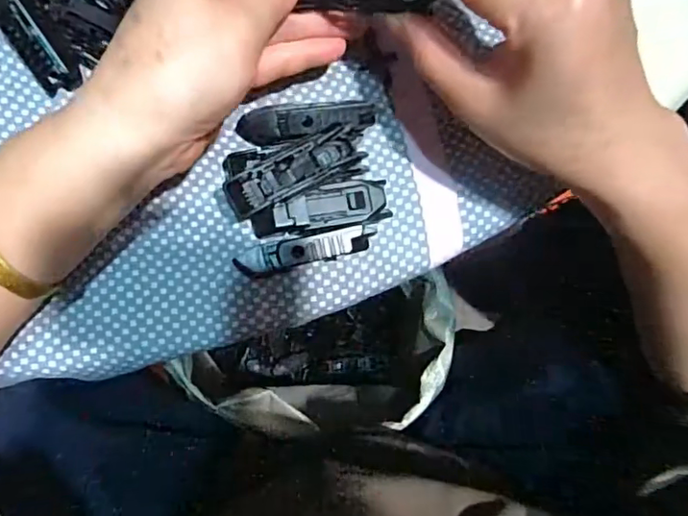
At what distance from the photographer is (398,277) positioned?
0.271 meters

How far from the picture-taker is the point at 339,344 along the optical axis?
74.8 centimetres

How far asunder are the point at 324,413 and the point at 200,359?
0.215 m

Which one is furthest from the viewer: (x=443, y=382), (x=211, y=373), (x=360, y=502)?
(x=211, y=373)

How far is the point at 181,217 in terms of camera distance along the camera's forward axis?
255mm

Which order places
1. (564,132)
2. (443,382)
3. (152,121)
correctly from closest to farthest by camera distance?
(152,121), (564,132), (443,382)

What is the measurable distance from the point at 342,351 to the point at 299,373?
6.7 centimetres

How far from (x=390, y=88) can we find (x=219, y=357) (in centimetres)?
53.2

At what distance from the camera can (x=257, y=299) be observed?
258 millimetres

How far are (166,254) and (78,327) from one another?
0.053 meters

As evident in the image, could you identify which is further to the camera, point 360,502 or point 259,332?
point 360,502

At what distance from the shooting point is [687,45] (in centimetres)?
31.2

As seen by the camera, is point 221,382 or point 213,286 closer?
point 213,286

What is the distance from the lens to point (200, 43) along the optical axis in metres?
0.174

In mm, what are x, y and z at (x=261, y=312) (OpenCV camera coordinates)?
(-41, 27, 258)

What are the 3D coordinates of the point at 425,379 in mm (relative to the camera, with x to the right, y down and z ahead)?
(76, 115, 517)

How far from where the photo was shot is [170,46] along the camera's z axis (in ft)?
0.556

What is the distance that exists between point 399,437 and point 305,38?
1.032 ft

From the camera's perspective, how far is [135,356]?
0.248 meters

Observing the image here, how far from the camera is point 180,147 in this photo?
0.189m

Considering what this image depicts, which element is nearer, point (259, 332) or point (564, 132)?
point (564, 132)

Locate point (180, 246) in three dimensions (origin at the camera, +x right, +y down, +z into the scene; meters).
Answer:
(-0.080, -0.005, 0.254)

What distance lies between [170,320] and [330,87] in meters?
0.141
